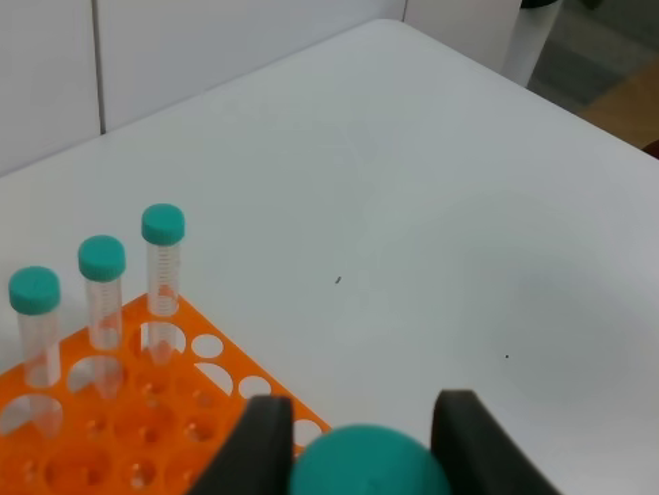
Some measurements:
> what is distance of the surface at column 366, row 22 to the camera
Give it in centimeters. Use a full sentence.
The surface at column 366, row 22 is at a depth of 78.7 centimeters.
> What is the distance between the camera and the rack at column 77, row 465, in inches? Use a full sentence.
The rack at column 77, row 465 has a depth from the camera of 14.3 inches.
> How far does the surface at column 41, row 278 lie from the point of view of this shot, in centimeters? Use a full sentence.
The distance from the camera to the surface at column 41, row 278 is 34.3 centimeters.
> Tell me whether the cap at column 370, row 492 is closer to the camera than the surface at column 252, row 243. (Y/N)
Y
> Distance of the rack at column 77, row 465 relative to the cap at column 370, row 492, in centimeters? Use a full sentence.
The distance separating the cap at column 370, row 492 and the rack at column 77, row 465 is roughly 29.2 centimeters.
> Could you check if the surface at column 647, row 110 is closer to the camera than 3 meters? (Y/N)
Y
